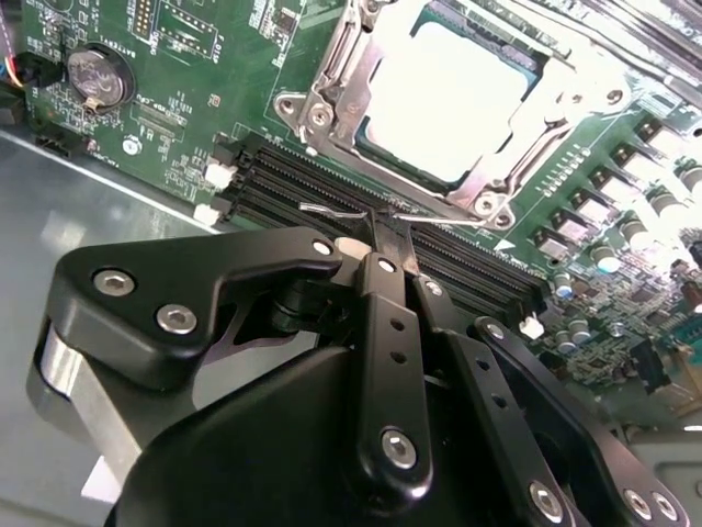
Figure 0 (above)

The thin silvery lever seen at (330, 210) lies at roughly 18 cm from the camera.
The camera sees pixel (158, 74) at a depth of 16 cm.
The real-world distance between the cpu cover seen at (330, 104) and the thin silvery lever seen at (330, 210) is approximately 4 cm.
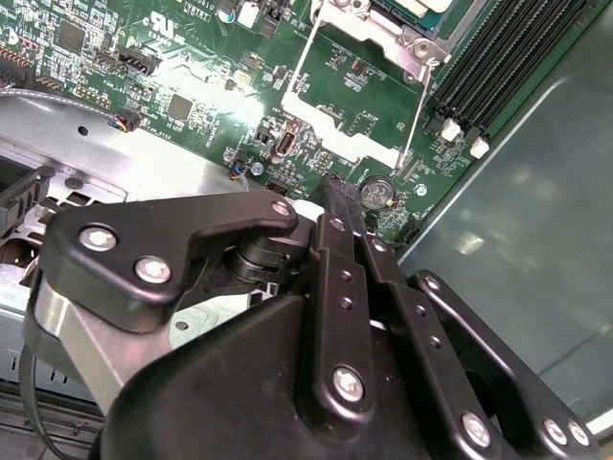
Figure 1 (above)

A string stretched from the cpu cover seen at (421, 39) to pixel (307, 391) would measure 18 cm.
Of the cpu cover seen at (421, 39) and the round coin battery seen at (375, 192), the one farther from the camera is the round coin battery.
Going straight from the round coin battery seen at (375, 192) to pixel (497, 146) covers 7 cm.
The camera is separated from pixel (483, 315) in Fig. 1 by 18 cm.
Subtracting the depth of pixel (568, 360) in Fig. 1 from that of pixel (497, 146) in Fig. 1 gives 8 cm.
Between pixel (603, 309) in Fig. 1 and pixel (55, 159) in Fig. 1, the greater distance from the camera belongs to pixel (55, 159) in Fig. 1.
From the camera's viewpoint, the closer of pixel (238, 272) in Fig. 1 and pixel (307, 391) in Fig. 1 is pixel (307, 391) in Fig. 1.
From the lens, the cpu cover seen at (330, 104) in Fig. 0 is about 15 cm away.
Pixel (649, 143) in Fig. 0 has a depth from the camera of 14 cm.
